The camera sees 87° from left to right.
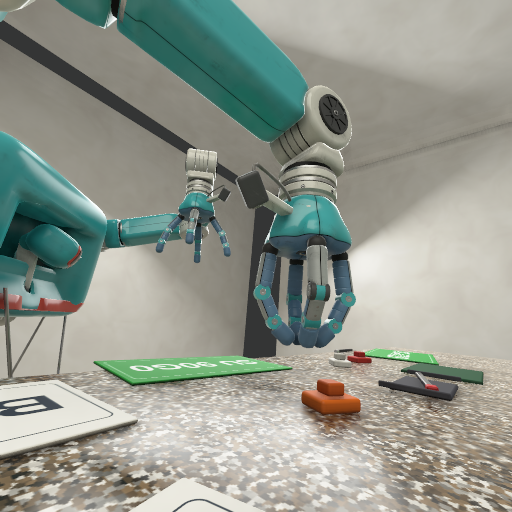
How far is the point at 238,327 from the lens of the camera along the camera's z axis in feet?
13.786

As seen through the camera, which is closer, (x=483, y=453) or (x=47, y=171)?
(x=483, y=453)

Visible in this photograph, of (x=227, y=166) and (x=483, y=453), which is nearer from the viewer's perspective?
(x=483, y=453)

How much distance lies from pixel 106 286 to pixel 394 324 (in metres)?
3.070

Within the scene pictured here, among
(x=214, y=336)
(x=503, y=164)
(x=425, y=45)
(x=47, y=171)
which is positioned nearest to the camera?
(x=47, y=171)

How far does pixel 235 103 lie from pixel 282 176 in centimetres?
8.0

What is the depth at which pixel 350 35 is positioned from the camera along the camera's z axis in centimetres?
201.9

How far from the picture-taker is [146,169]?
3234 millimetres

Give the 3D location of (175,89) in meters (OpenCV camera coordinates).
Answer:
(-0.783, -1.620, 2.627)

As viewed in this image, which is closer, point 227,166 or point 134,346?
point 134,346

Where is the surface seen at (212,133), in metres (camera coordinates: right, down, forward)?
(-0.517, -1.457, 3.212)

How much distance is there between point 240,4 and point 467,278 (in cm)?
301.7

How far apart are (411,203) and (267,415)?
344.8 cm

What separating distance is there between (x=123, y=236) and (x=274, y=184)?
12.051 ft

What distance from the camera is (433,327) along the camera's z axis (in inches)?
106.50

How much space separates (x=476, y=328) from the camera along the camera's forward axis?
8.194 feet

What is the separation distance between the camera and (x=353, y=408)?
10.76 inches

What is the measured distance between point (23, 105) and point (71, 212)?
2714 millimetres

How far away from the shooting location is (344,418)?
10.13 inches

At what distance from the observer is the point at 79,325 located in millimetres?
2551

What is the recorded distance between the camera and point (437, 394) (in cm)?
33.8

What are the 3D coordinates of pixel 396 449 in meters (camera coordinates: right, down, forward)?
(0.103, 0.142, 0.198)

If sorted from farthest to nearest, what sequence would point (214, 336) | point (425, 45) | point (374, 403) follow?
point (214, 336) > point (425, 45) > point (374, 403)
